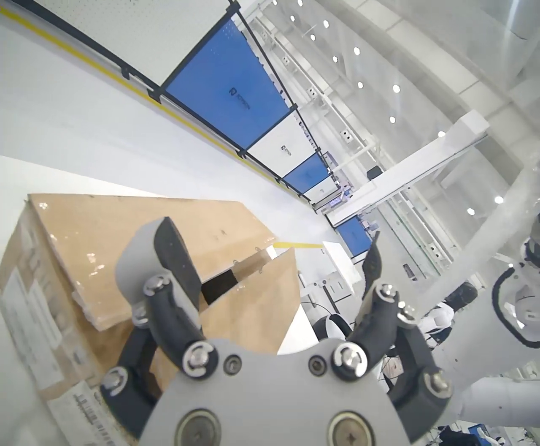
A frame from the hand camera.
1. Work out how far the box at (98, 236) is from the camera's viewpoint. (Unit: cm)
15.0 cm or so.
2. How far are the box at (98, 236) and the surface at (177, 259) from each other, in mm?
Around 108 mm.
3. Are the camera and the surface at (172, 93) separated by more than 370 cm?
No
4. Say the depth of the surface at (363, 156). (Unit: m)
It's 6.349 m away.
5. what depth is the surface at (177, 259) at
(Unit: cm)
Roughly 9.3 cm.
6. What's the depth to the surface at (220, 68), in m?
About 1.999 m from the camera.
